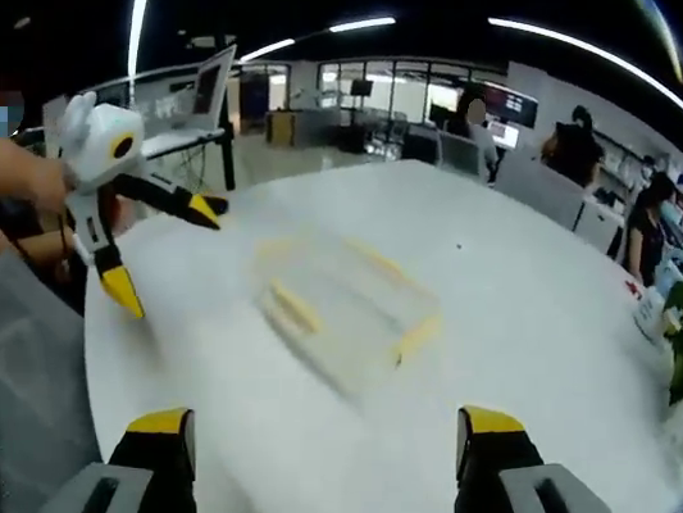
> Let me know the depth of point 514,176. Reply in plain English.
Somewhere near 45.0 inches.
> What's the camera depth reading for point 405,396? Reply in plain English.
Point 405,396 sits about 8.7 inches away.
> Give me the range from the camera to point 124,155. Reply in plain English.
6.9 inches, roughly.
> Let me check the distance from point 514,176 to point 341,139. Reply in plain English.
About 174.4 inches apart.
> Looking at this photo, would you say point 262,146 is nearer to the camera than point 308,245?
Nope
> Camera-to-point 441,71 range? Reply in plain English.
That's 172.2 inches.
